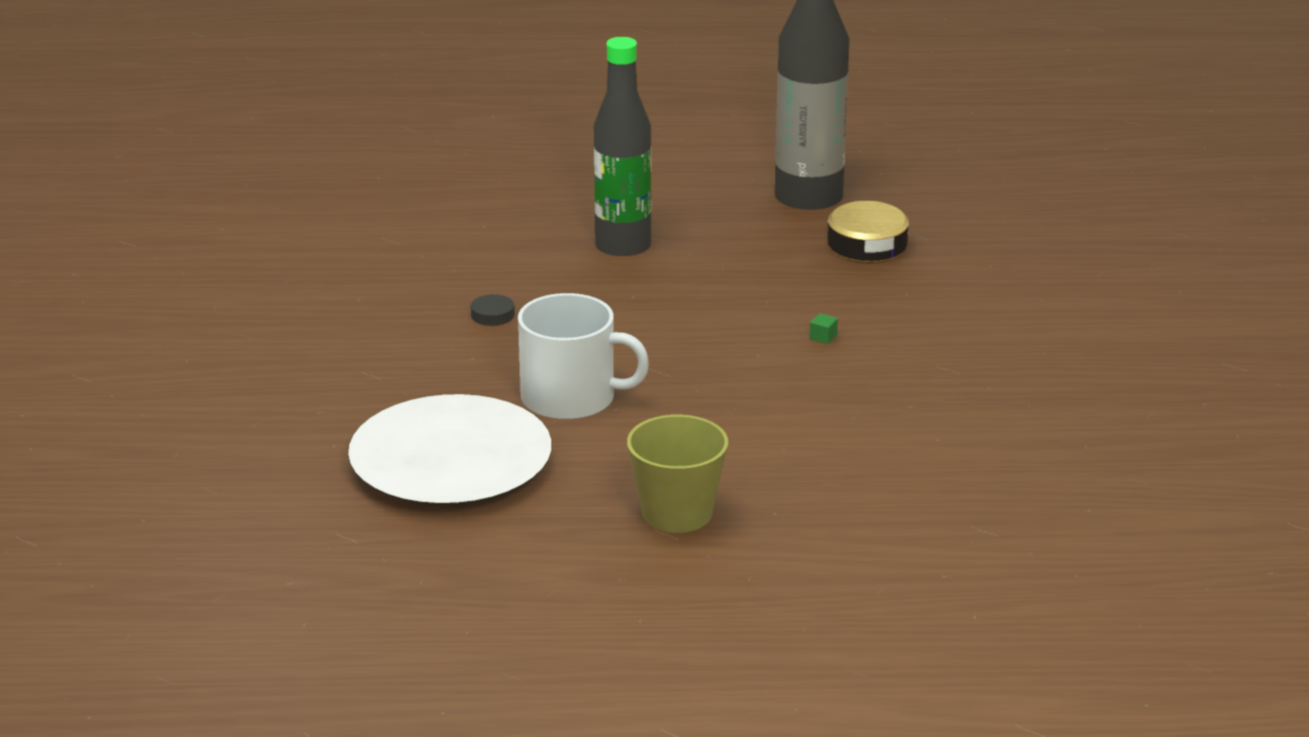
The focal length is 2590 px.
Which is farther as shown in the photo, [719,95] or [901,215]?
[719,95]

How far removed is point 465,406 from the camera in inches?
96.61

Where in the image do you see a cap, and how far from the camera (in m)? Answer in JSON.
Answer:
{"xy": [492, 310], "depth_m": 2.619}

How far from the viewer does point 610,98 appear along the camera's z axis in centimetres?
267.2

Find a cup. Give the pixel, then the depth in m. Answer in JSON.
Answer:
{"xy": [677, 469], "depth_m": 2.247}

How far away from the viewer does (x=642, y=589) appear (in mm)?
2221

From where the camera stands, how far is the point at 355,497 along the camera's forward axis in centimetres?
234.5

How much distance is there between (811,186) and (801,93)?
4.32 inches

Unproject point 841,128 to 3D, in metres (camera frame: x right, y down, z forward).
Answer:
(0.203, -0.260, 2.808)

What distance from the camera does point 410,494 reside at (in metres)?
2.322

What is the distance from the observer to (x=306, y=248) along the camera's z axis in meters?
2.761

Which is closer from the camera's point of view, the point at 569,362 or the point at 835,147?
the point at 569,362

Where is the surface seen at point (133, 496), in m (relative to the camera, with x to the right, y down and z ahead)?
(-0.472, 0.115, 2.347)

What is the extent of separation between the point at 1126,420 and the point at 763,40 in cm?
95.8

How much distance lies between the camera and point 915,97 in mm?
3092

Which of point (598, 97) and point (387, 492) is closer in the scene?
point (387, 492)

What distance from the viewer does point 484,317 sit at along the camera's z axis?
261.2cm

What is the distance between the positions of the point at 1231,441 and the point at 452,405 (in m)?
0.733

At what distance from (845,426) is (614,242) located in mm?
409
